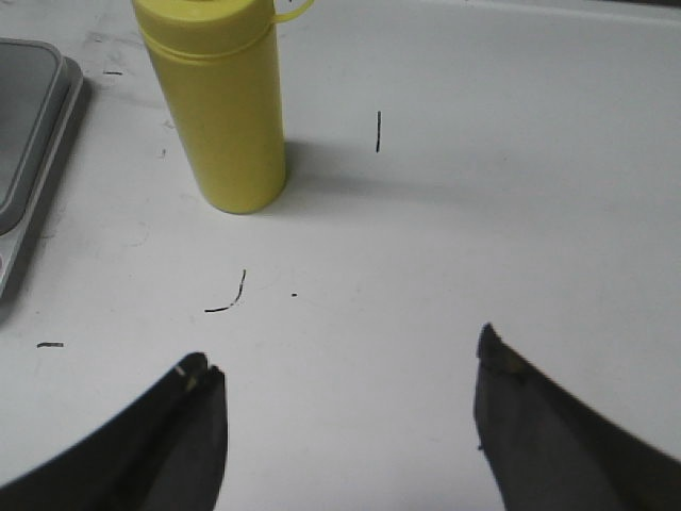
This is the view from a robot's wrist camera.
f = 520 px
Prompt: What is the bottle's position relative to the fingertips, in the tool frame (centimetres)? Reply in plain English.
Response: Roughly 5.9 cm left, 7.0 cm up and 14.5 cm forward.

